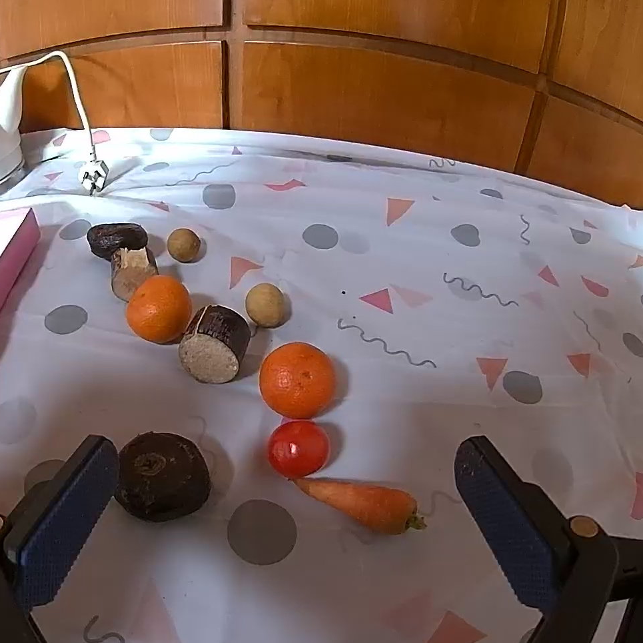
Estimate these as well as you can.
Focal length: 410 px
toward the patterned cloth seen at [529, 315], the camera-relative depth direction for the carrot: farther
In image terms, the vertical direction the carrot must move to reach the patterned cloth seen at [529, 315] is up.
The depth of the small red fruit seen at [296, 444] relative to the patterned cloth seen at [529, 315], from the camera's perspective: closer.
direction to move the small red fruit seen at [296, 444] to reach the patterned cloth seen at [529, 315], left or right: right
Moving the carrot over to the patterned cloth seen at [529, 315] requires a horizontal shift in the frame to the right.
